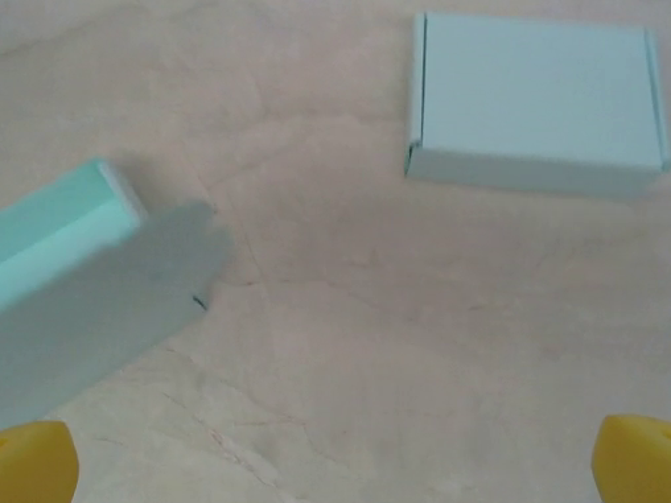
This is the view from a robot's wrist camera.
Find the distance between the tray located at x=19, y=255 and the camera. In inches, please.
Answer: The tray located at x=19, y=255 sits about 12.7 in away.
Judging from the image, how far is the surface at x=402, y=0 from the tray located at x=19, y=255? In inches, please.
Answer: They're about 12.9 in apart.
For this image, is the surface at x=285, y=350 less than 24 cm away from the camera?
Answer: No
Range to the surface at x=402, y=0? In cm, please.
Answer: Somewhere near 39.6 cm.
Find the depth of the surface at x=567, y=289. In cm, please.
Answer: 32.3 cm, roughly.
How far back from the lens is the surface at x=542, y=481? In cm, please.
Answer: I'd say 28.6 cm.
